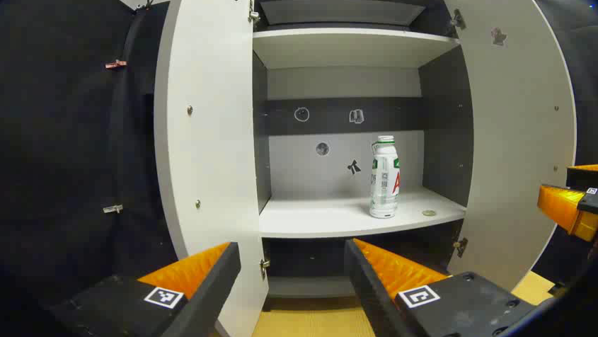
Which would the camera see as farther away: the open cabinet at (347, 49) or the spot at pixel (330, 89)?
the spot at pixel (330, 89)
Estimate depth: the spot at pixel (340, 161).
approximately 70 centimeters
Find the distance between the spot at pixel (279, 90) and the camera.
approximately 65 centimeters
